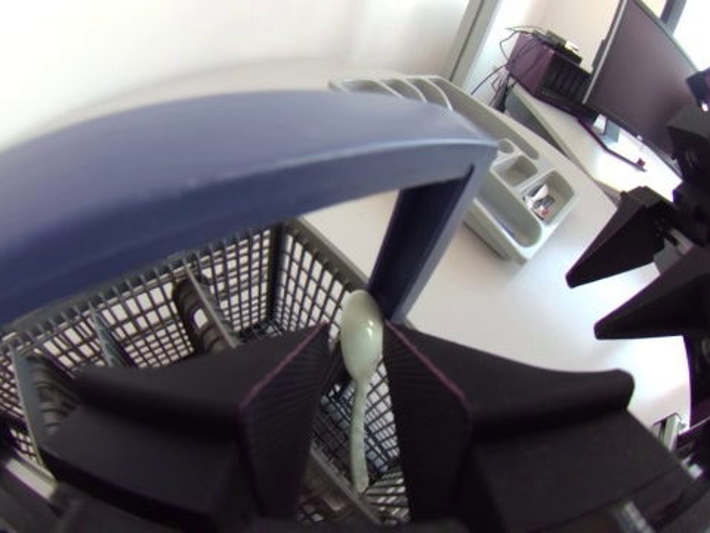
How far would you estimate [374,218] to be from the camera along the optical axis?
351mm

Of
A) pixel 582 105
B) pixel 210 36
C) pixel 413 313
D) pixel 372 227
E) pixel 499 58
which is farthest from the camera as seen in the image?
pixel 499 58

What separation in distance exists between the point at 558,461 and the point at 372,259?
0.933 feet

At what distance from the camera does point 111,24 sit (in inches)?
12.08

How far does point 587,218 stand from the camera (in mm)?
493

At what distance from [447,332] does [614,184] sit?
2.539ft

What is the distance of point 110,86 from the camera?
0.384 metres

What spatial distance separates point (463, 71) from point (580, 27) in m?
1.378

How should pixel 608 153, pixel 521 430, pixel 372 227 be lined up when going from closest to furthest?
pixel 521 430
pixel 372 227
pixel 608 153

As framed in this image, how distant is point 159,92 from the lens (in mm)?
424

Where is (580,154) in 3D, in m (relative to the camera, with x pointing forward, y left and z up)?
(0.723, -0.614, 0.290)

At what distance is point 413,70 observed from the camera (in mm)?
960

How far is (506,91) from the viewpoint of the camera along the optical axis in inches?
41.98

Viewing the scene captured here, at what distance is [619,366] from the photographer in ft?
0.986

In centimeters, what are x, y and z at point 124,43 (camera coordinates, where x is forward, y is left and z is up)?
(35.0, 37.1, 34.6)

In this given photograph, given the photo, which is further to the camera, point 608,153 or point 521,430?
point 608,153

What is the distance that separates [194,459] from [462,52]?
34.43 inches

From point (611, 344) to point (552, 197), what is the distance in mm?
272

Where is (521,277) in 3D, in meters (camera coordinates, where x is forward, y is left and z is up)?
(0.351, -0.190, -0.015)

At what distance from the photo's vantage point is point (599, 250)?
0.177m

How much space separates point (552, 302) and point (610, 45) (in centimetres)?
91.2

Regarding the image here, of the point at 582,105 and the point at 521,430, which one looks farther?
the point at 582,105

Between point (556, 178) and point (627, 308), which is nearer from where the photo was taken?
point (627, 308)
